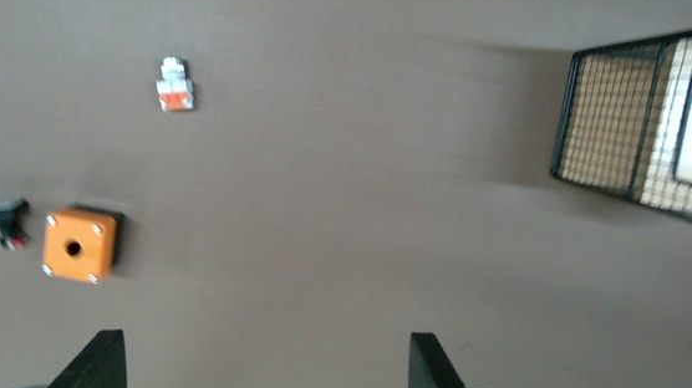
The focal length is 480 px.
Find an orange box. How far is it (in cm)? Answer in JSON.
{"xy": [82, 234], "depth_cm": 59.0}
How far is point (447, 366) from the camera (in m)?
0.13
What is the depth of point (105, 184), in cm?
63.9
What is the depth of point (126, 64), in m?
0.61
